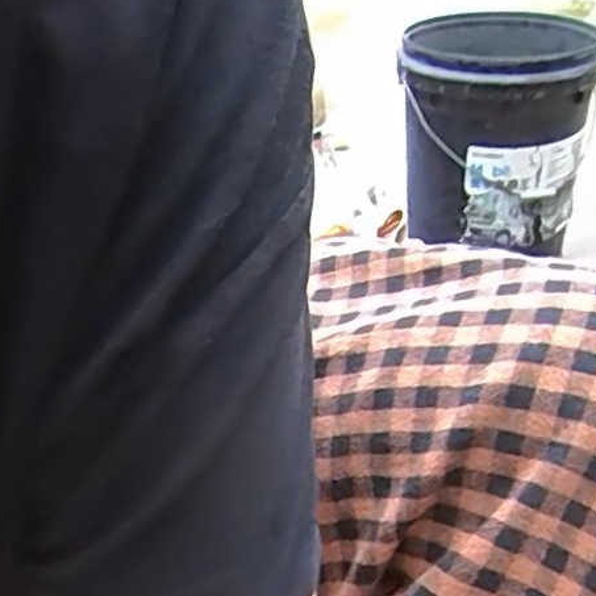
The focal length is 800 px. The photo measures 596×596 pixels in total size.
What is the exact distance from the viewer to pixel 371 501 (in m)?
0.29

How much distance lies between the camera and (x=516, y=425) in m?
0.27

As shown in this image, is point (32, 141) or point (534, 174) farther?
point (534, 174)

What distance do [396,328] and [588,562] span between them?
0.11 meters

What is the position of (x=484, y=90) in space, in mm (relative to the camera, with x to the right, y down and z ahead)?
(277, -308, 1194)

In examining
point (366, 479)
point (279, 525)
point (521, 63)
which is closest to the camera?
point (279, 525)

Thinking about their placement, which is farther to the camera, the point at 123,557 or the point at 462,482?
the point at 462,482

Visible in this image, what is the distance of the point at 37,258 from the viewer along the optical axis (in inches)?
6.81

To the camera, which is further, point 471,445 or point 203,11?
point 471,445

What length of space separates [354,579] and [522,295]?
12.1 cm

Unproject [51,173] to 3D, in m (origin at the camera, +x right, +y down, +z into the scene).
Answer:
(-0.051, -0.026, 0.168)

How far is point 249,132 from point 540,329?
0.14m

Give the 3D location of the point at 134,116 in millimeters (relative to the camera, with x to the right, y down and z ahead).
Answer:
(-34, -38, 170)

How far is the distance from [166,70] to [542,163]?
1.18 m

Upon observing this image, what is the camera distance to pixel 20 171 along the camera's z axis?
16.6 centimetres

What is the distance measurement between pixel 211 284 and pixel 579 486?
0.477ft

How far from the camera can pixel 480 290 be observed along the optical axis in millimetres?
308

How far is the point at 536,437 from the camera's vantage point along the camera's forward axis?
0.27 metres

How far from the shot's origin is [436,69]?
1265 millimetres

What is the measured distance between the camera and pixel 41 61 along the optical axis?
160mm

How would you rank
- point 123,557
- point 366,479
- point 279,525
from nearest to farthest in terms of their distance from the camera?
point 123,557, point 279,525, point 366,479

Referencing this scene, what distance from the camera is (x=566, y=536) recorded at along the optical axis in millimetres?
261

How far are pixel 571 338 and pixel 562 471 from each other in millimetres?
45
